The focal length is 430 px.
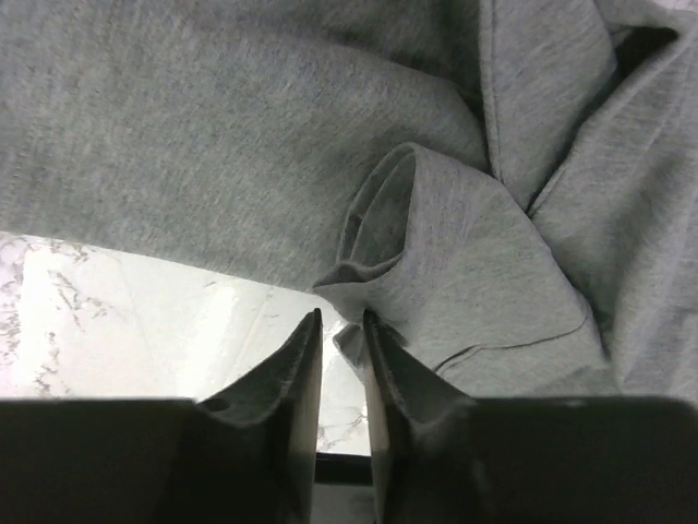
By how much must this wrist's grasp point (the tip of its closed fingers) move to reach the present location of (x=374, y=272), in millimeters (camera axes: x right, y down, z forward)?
(11, -18, -15)

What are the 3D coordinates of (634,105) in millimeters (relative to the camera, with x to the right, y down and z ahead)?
(87, -48, 128)

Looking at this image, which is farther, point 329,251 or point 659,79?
point 329,251

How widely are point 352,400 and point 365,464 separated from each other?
9.0 cm

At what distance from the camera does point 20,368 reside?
201 mm

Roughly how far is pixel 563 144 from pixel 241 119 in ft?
0.352

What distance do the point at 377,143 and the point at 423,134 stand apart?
1.5cm

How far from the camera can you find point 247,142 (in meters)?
0.138

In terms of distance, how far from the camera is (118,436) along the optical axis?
0.106 ft

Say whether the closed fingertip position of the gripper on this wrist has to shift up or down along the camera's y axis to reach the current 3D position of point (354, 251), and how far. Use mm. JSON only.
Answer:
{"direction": "up", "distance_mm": 25}

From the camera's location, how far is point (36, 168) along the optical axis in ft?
0.443

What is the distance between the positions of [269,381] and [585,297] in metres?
0.186

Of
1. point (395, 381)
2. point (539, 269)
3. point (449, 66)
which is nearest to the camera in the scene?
point (395, 381)

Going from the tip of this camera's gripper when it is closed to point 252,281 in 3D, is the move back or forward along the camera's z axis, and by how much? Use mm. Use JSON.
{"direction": "forward", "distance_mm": 47}

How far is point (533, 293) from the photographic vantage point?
0.194 meters

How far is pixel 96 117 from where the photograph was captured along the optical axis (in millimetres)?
127

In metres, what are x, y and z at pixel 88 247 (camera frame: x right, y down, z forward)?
(-0.104, -0.006, 0.170)

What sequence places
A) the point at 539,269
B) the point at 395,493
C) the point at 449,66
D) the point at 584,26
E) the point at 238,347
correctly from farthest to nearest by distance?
1. the point at 238,347
2. the point at 539,269
3. the point at 449,66
4. the point at 584,26
5. the point at 395,493

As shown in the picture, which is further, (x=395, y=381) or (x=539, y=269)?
(x=539, y=269)

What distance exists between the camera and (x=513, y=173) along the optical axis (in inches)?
5.90

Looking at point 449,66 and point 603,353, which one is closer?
point 449,66

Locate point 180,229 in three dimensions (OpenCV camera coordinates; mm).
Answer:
(-64, -13, 164)

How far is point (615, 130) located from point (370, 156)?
7.9 centimetres

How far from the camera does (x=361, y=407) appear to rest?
276mm

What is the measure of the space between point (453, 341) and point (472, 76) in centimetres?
14.1

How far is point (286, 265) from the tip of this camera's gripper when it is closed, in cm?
4.9

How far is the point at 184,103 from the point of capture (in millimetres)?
123
